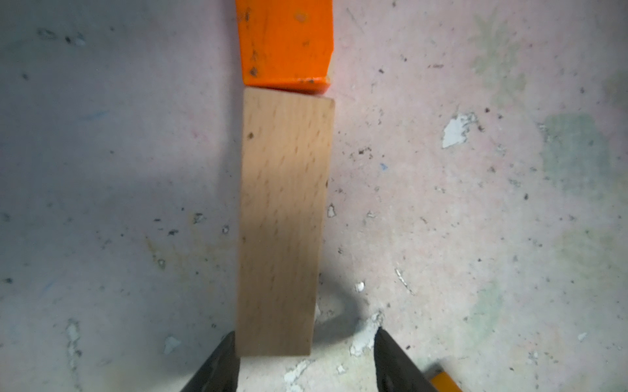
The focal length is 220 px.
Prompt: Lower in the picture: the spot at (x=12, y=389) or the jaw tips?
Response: the spot at (x=12, y=389)

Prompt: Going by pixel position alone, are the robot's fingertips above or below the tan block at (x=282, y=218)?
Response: below

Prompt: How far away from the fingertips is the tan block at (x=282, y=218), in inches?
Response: 2.1

